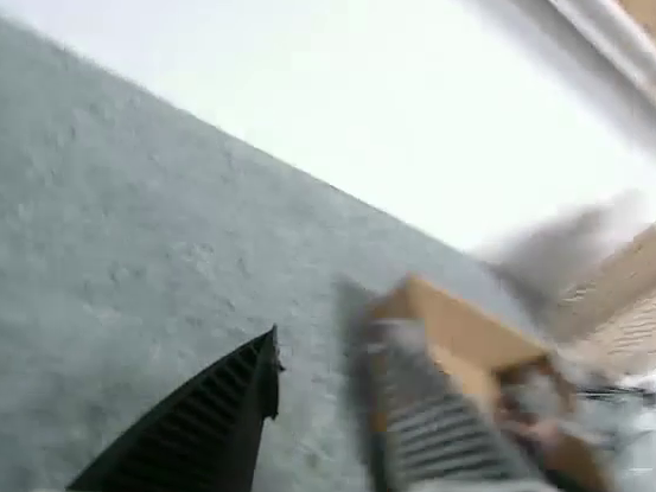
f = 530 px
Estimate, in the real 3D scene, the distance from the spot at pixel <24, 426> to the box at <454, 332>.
Best guess: 31.7 centimeters.

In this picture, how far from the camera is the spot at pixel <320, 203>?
49.3 centimeters from the camera.

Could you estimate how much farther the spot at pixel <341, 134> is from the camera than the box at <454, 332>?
I'd say 8.0 centimeters.

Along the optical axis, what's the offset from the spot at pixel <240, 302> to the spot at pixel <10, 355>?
That's about -11.0 centimeters.

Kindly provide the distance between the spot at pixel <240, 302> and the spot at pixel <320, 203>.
18.1 centimeters

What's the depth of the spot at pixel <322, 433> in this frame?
30.2 centimeters, roughly.

